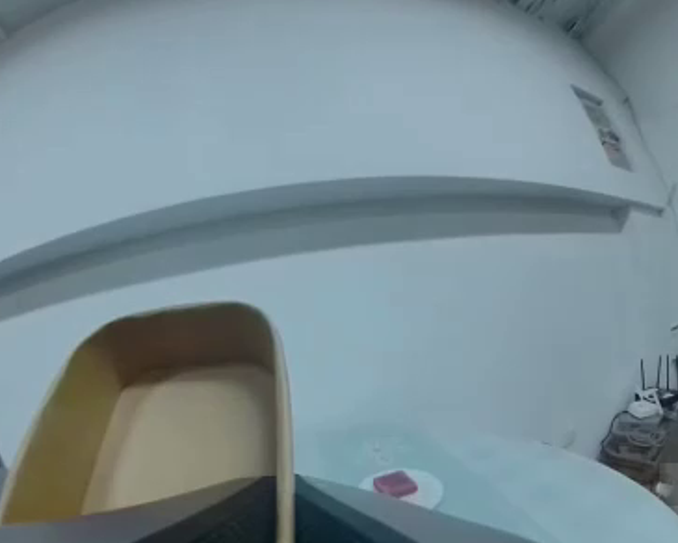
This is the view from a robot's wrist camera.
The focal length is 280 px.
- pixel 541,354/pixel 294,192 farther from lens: pixel 541,354
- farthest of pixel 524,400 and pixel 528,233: pixel 528,233
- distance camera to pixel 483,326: 1.069 m
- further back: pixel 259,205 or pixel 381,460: pixel 259,205
